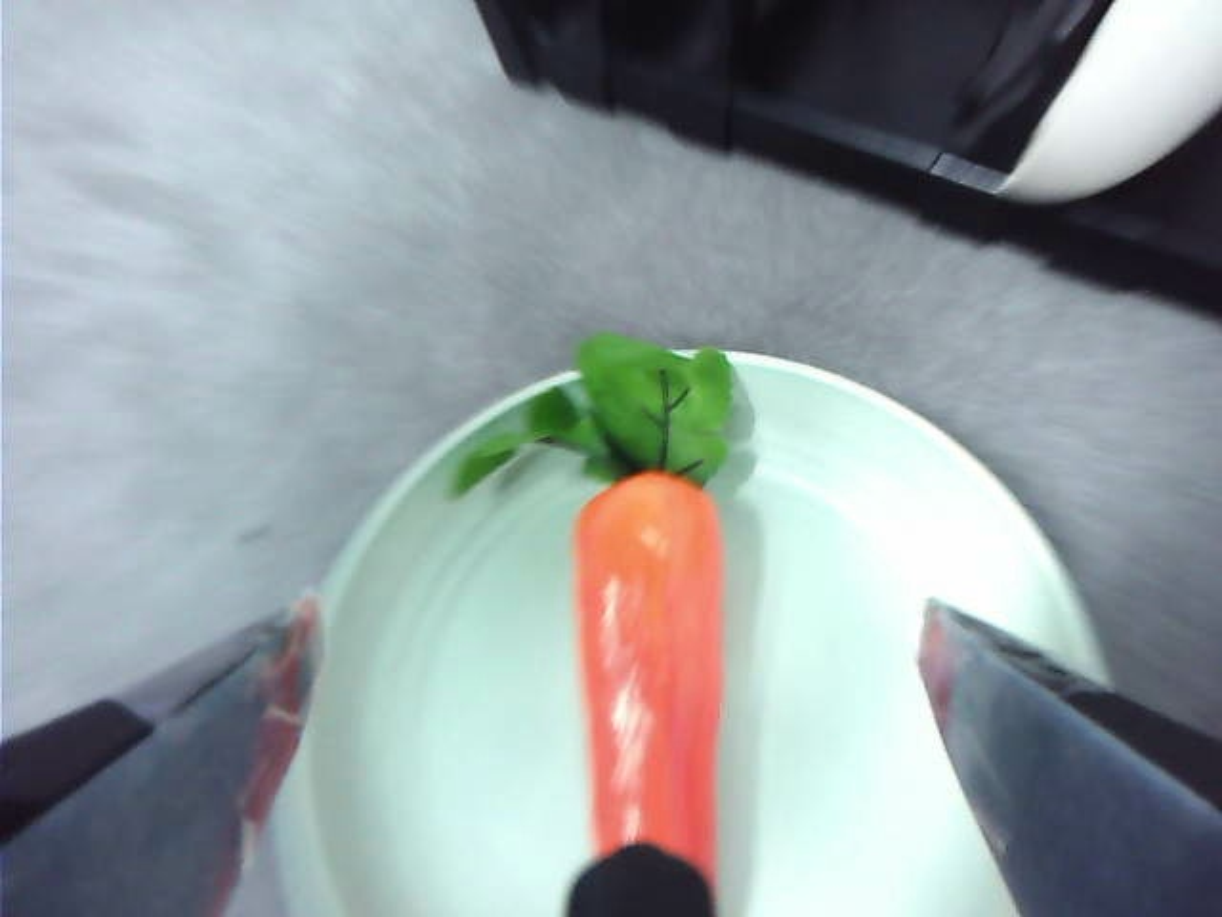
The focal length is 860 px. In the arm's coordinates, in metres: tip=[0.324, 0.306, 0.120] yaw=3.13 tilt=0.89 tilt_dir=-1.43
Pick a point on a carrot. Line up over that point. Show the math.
Carrot: at (650, 669)
Where the gripper would land: (681, 724)
Error right in the image ≈ -0.007 m
Error up in the image ≈ 0.012 m
Image right, in the arm's axes = (cos(yaw), sin(yaw)) = (cos(3.13), sin(3.13)) = (-1.000, 0.012)
Image up, in the arm's axes = (-sin(yaw), cos(yaw)) = (-0.012, -1.000)
Move = error right * image right + error up * image up = -0.007 * (-1.000, 0.012) + 0.012 * (-0.012, -1.000) = (0.007, -0.012) m
Target = tip + move = (0.324, 0.306) + (0.007, -0.012) = (0.331, 0.294) m
Length of the move = sqrt(0.007^2 + (-0.012)^2) = 0.014 m
Lined up already (within 0.02 m)? 0.014 < 0.02, so yes
